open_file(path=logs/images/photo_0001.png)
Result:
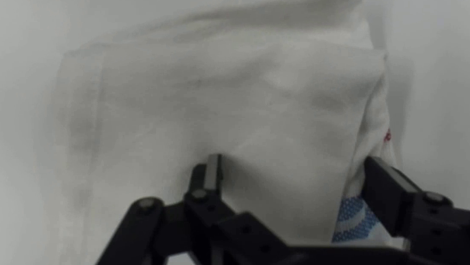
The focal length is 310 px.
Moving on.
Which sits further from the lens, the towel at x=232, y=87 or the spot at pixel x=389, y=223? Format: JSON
{"value": "towel at x=232, y=87"}
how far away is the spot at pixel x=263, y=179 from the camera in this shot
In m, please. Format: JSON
{"value_m": 0.161}
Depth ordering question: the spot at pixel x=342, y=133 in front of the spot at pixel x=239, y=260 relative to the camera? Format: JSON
{"value": false}
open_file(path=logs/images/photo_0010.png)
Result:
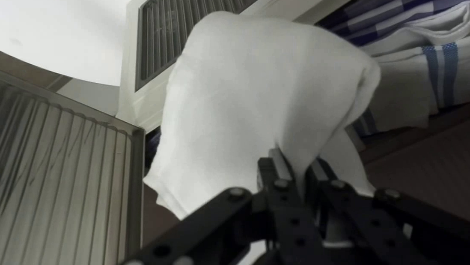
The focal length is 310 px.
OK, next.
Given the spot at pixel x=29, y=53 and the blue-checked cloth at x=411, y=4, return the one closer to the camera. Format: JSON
{"value": "blue-checked cloth at x=411, y=4"}
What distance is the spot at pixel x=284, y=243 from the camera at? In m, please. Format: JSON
{"value_m": 0.088}
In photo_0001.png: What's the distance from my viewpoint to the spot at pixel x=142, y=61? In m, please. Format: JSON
{"value_m": 0.158}
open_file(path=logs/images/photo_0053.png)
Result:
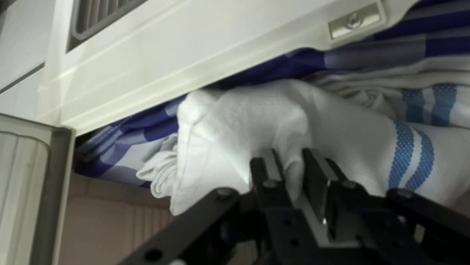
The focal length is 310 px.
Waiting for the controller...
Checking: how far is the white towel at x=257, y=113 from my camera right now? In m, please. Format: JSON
{"value_m": 0.163}
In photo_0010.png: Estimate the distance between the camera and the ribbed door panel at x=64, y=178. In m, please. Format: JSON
{"value_m": 0.270}
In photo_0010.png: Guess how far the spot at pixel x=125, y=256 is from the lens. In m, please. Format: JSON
{"value_m": 0.269}
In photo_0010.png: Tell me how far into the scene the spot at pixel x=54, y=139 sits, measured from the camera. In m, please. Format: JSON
{"value_m": 0.281}
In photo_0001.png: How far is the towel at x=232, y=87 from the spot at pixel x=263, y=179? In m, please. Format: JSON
{"value_m": 0.049}
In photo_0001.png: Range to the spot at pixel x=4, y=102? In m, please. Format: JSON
{"value_m": 0.187}
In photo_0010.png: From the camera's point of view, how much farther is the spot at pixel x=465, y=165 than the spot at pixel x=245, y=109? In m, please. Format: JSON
{"value_m": 0.230}
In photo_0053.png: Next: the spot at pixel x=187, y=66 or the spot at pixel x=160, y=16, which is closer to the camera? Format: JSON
{"value": "spot at pixel x=187, y=66"}
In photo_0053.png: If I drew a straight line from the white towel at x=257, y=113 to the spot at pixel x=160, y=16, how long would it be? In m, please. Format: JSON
{"value_m": 0.085}
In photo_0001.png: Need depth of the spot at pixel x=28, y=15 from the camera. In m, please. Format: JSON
{"value_m": 0.175}
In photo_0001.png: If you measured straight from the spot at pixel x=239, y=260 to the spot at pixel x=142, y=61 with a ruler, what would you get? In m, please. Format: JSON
{"value_m": 0.111}
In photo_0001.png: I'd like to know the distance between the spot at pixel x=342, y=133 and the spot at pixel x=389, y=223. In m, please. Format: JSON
{"value_m": 0.045}
